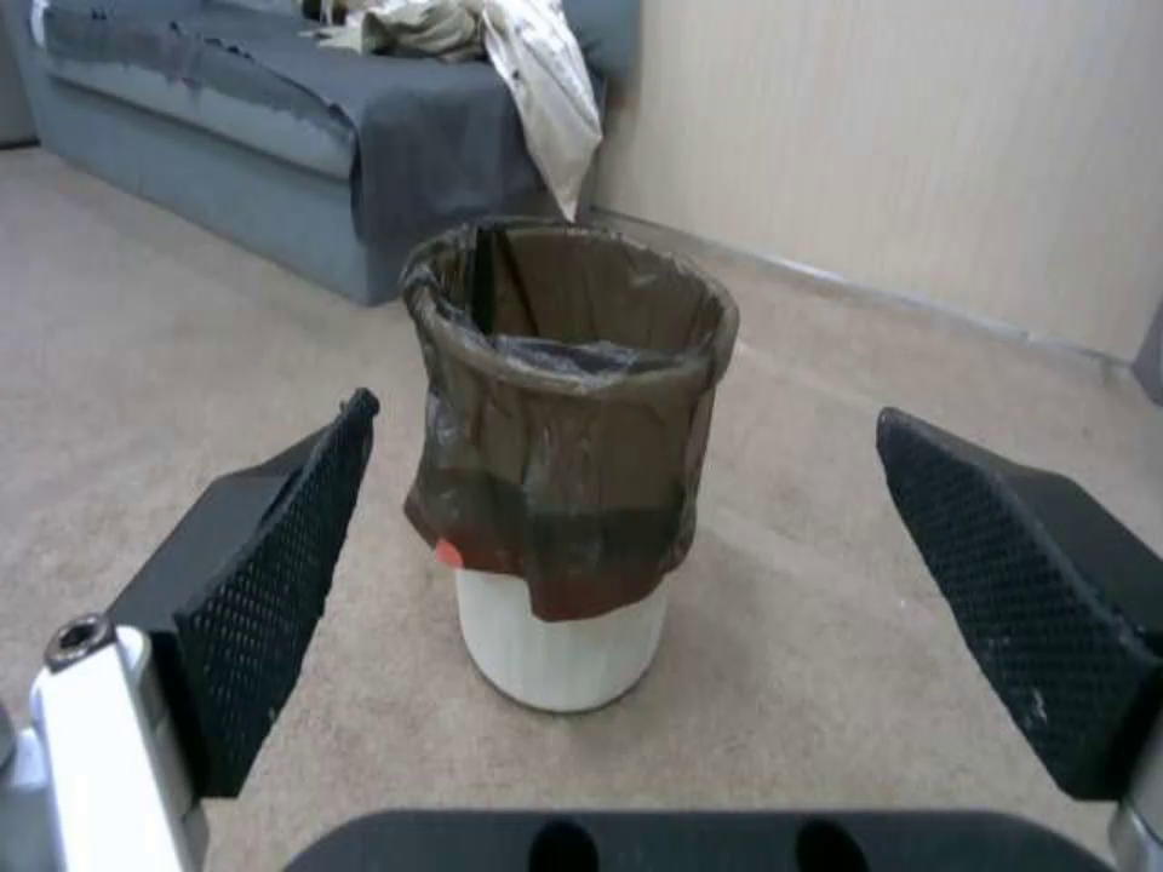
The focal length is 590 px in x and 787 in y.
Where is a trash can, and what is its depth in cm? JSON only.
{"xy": [567, 459], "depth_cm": 36.9}
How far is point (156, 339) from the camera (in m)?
0.887
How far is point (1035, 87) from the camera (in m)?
1.100
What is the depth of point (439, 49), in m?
1.180
